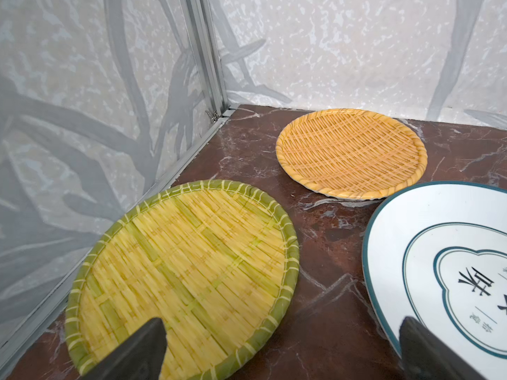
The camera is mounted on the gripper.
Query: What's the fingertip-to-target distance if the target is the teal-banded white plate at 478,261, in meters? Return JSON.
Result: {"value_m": 0.194}
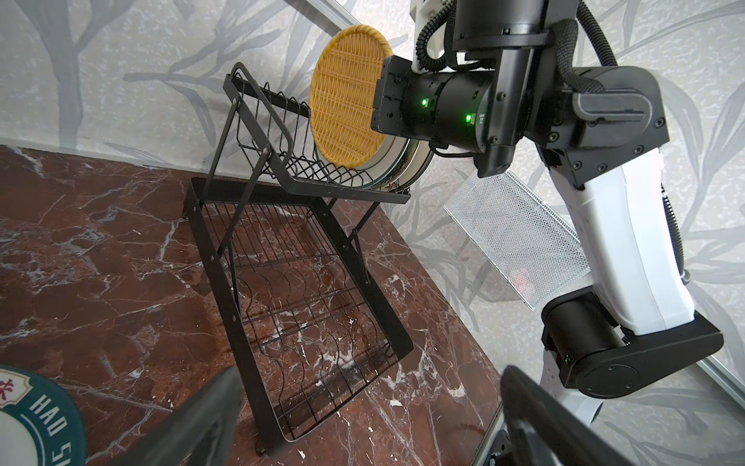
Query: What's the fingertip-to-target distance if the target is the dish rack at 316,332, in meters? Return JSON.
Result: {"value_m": 0.407}
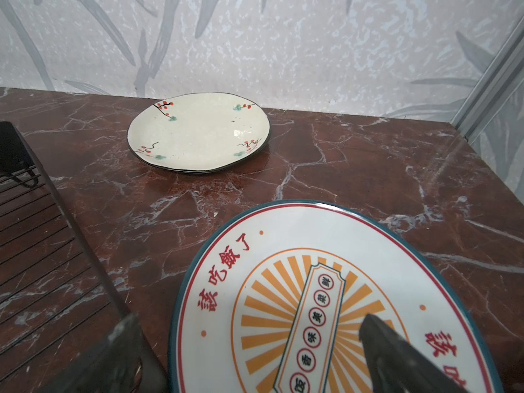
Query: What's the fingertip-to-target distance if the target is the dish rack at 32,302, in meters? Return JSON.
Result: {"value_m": 0.193}
